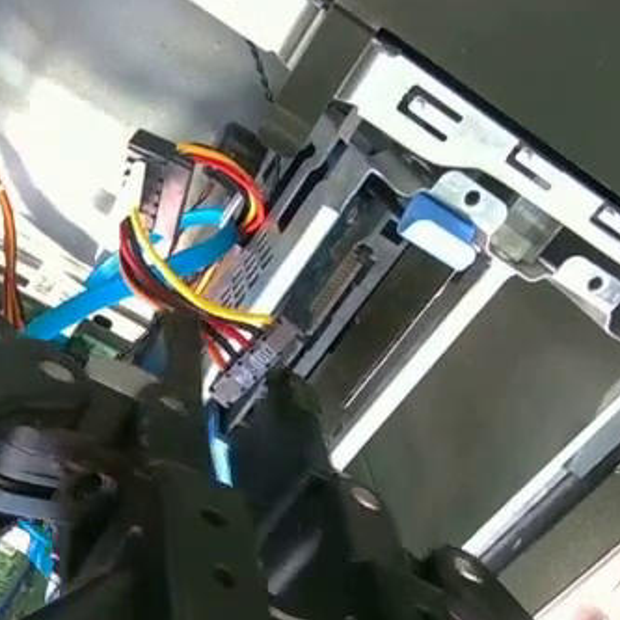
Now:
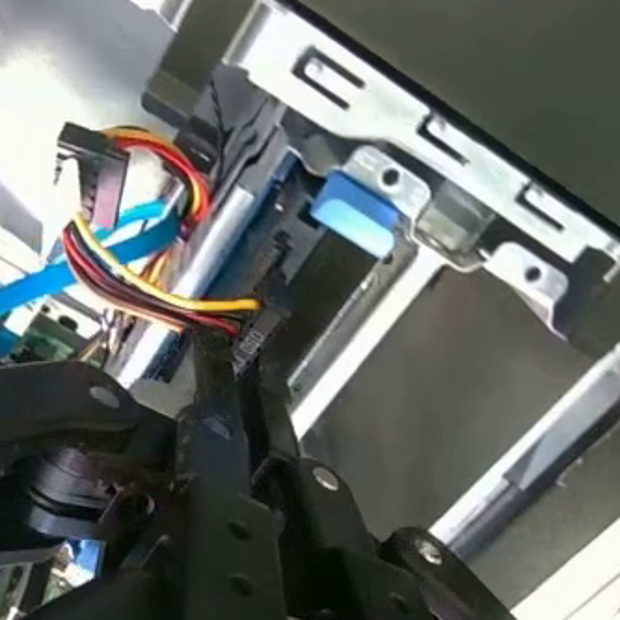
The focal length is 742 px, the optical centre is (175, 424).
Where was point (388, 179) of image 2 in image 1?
[469, 200]
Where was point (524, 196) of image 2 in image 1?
[597, 216]
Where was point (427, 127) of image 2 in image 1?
[515, 156]
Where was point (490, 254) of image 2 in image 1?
[556, 265]
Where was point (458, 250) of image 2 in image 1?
[523, 261]
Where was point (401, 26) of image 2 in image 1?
[501, 69]
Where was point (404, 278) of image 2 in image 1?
[475, 288]
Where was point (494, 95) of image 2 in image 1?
[580, 129]
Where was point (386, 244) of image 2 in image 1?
[467, 259]
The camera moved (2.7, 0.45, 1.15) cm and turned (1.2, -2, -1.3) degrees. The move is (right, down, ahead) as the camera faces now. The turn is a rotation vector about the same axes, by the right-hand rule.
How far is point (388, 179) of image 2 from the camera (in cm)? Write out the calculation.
Same point in image 1: (469, 200)
Lens distortion: small
With the camera's turn undone = (469, 200) rotated by (-1.2, 2, 1.3) degrees = (502, 221)
Shift in x = 502 - 388 = 114 px
Pixels from centre = 502 - 175 = 327 px
Depth = (focal length * move right - pixels from centre * move ahead) / shift = (742 * 2.7 - 327 * 1.15) / 114 = (2003.4 - 376.05) / 114 = 1627.35 / 114 = 14.3 cm
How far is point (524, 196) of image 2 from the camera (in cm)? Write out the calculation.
Same point in image 1: (597, 216)
Lens distortion: too large to triangulate
Depth ~ 13.0 cm
